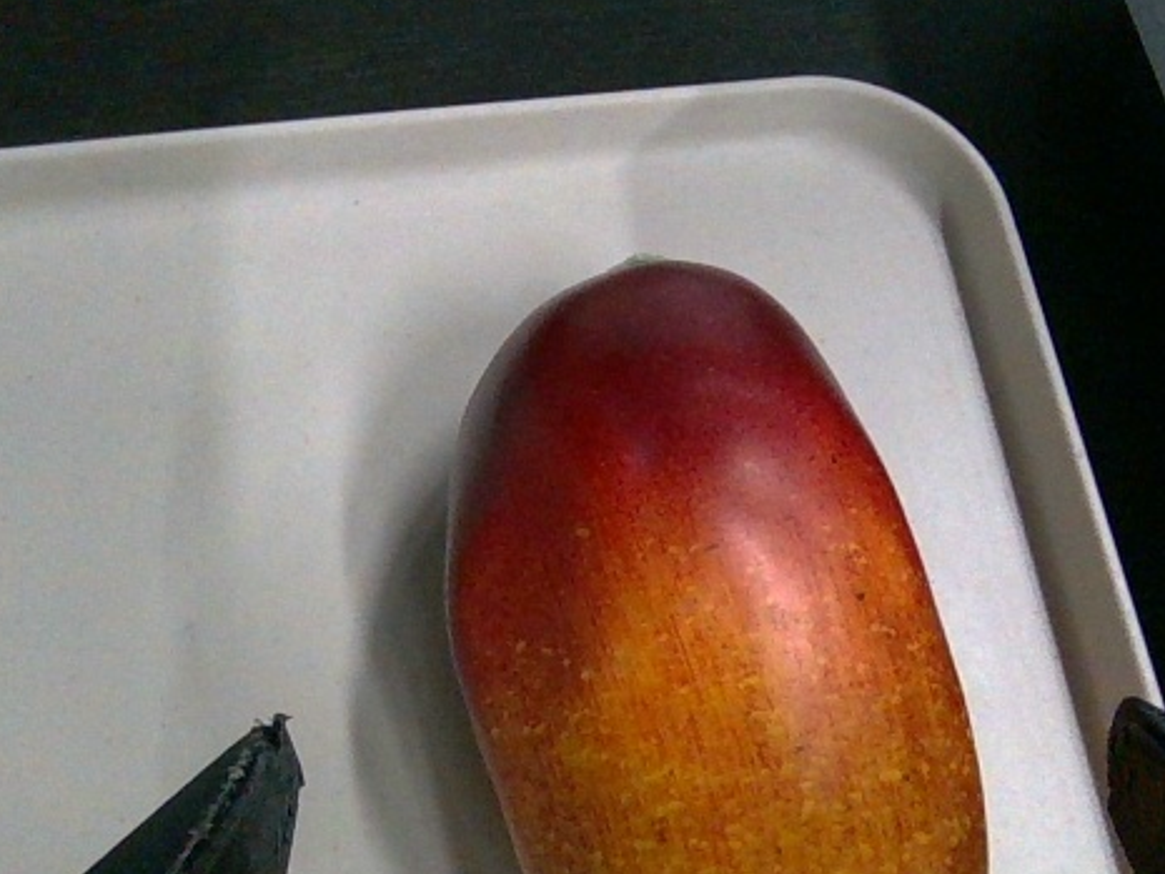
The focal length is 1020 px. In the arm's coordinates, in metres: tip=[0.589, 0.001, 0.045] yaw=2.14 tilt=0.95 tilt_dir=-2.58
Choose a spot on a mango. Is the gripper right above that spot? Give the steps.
Mango: at (710, 687)
Spot straight below the gripper: (691, 745)
Error right in the picture ~ 0.002 m
Error up in the picture ~ 0.006 m
Picture right, in the arm's axes = (cos(yaw), sin(yaw)) = (cos(2.14), sin(2.14)) = (-0.539, 0.842)
Picture up, in the arm's axes = (-sin(yaw), cos(yaw)) = (-0.842, -0.539)
Move = error right * picture right + error up * picture up = 0.002 * (-0.539, 0.842) + 0.006 * (-0.842, -0.539) = (-0.006, -0.002) m
Goal = tip + move = (0.589, 0.001) + (-0.006, -0.002) = (0.583, -0.001) m
Length of the move = sqrt((-0.006)**2 + (-0.002)**2) = 0.006 m
Lined up (within 0.02 m)? 0.006 < 0.02, so yes
